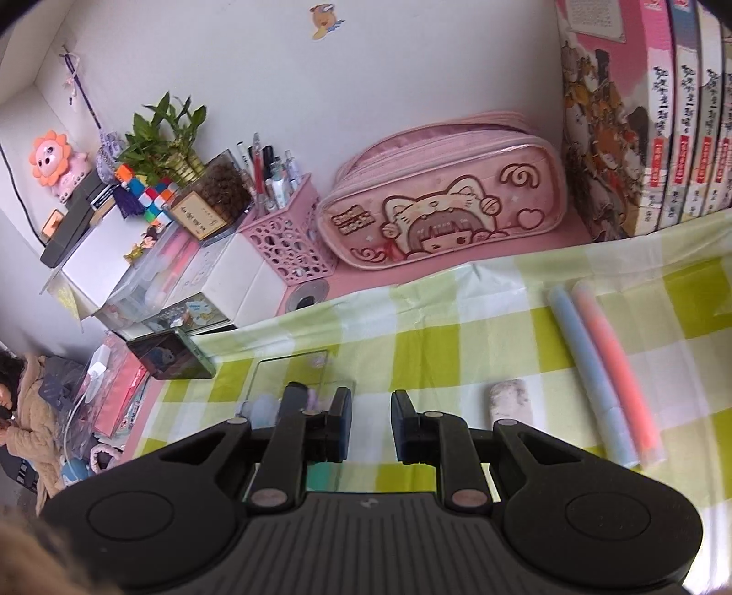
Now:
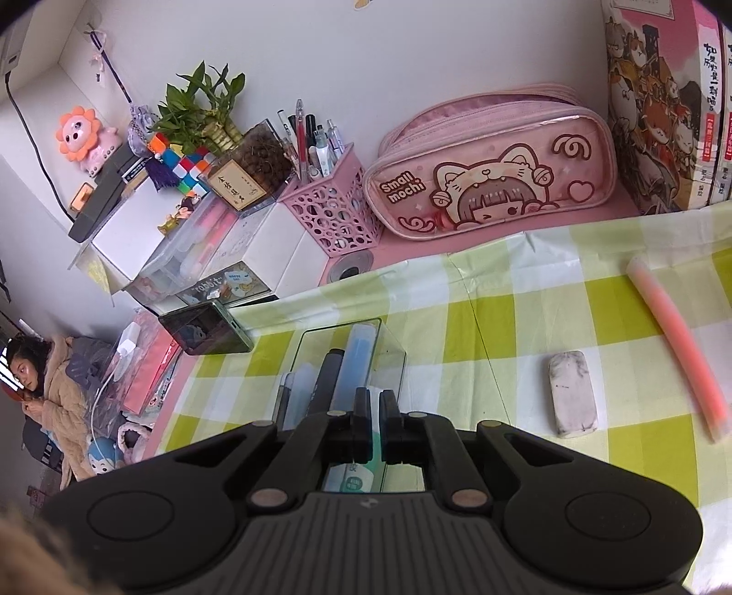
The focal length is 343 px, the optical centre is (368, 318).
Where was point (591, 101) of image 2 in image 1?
[544, 127]
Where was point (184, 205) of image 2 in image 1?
[149, 234]
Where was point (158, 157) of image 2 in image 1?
[125, 185]
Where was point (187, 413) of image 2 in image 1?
[155, 437]
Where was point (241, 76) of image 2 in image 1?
[203, 108]
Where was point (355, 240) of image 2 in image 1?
[311, 270]
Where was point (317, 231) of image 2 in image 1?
[275, 261]
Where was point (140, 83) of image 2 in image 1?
[110, 109]
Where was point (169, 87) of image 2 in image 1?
[136, 116]
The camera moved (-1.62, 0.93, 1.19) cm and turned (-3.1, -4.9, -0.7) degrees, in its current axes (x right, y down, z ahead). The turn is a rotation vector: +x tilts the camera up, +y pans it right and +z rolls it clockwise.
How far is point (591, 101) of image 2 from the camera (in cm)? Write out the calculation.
Same point in image 1: (544, 127)
Lens distortion: too large to triangulate
Depth: about 22.1 cm
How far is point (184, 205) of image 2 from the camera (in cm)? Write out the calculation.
Same point in image 1: (149, 234)
Lens distortion: too large to triangulate
Depth: about 32.8 cm
